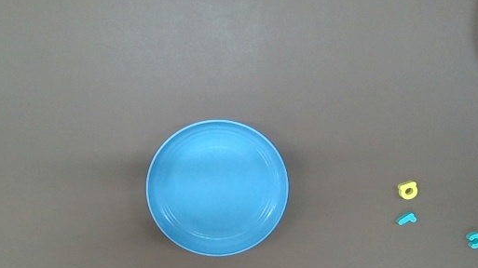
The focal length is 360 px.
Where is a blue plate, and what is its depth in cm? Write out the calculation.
Position in the image: (218, 175)
Edges: (146, 187), (288, 187)
Span in the image = 288 - 146 = 142 px
Real span ~ 19.8 cm
Depth = focal length * real span / span in the image = 360 * 19.8 / 142 = 50.2 cm
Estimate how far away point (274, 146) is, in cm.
51.4
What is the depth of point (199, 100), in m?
0.498
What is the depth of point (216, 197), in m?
0.526
